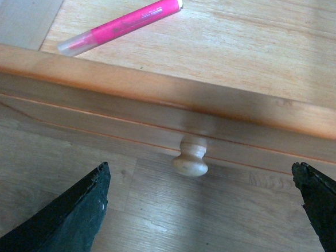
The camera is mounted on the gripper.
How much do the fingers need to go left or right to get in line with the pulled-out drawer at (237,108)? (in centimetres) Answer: 1.4 cm right, roughly.
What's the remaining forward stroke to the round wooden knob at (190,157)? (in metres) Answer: Around 0.038 m to go.
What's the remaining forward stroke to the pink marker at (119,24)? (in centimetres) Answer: 15.9 cm forward.
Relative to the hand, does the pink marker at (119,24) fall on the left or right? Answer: The answer is left.
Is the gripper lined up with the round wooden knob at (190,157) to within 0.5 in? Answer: nope
